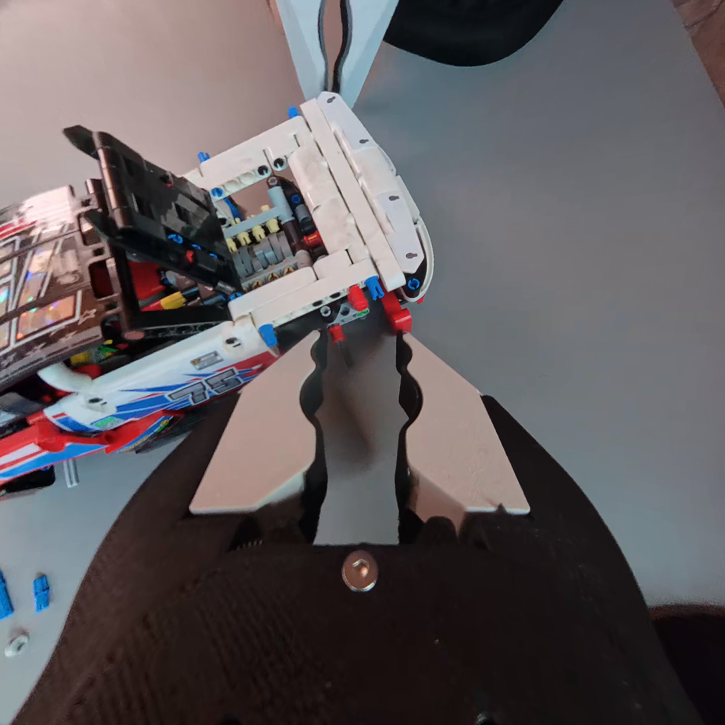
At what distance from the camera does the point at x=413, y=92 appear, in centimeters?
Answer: 19.4 cm.
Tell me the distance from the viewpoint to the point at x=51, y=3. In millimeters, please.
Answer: 253 mm.
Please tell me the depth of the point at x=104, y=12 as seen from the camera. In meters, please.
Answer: 0.243 m.
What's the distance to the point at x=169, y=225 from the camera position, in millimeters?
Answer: 106 mm.
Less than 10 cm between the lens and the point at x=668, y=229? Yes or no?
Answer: No.
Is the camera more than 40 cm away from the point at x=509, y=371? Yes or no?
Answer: No.
